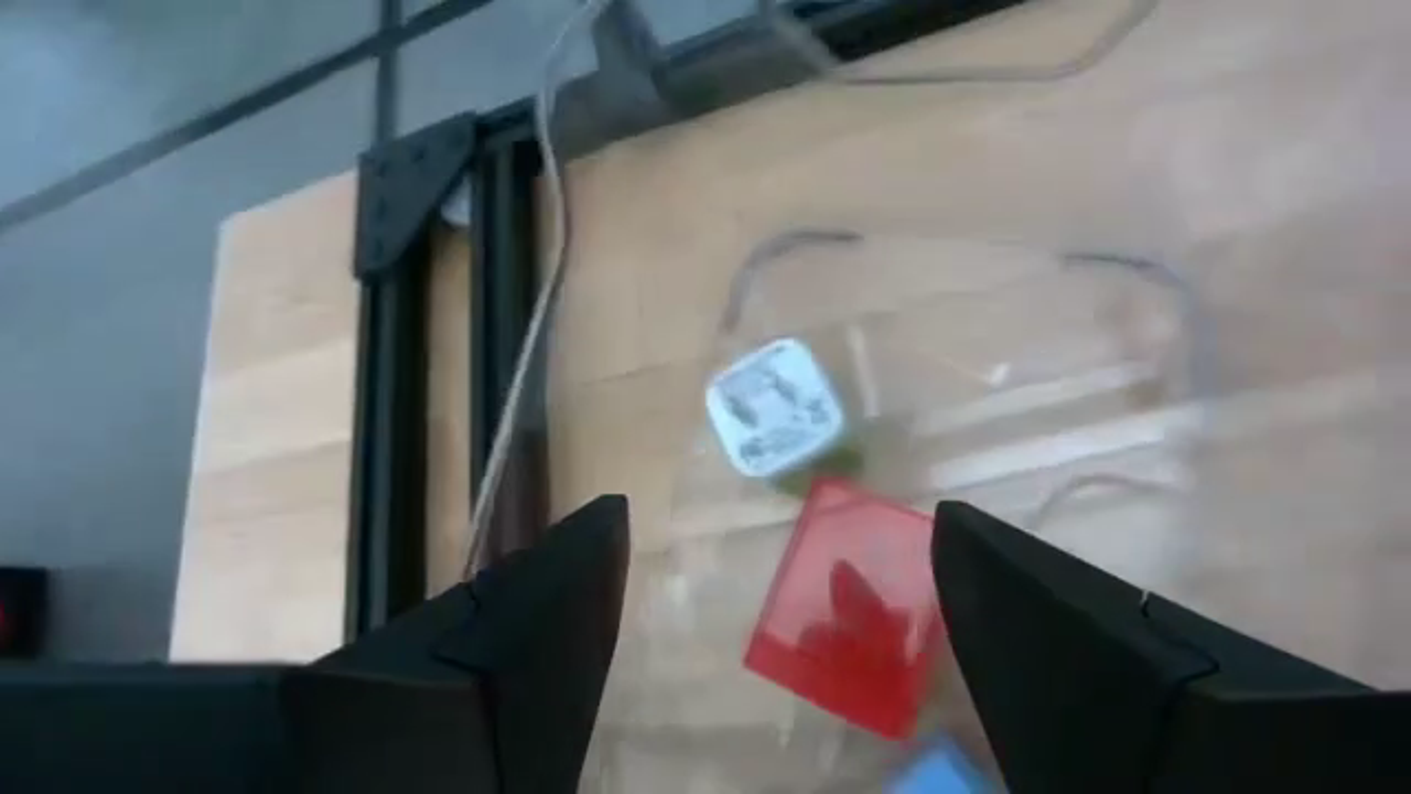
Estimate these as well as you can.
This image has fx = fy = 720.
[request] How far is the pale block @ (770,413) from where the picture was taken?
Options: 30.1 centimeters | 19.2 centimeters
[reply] 19.2 centimeters
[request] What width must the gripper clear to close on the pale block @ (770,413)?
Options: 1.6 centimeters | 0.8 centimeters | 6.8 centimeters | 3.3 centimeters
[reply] 3.3 centimeters
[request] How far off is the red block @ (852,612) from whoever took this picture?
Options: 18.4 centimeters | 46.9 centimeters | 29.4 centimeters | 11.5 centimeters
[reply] 18.4 centimeters
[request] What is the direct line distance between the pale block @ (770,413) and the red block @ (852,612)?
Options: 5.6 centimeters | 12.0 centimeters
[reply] 5.6 centimeters
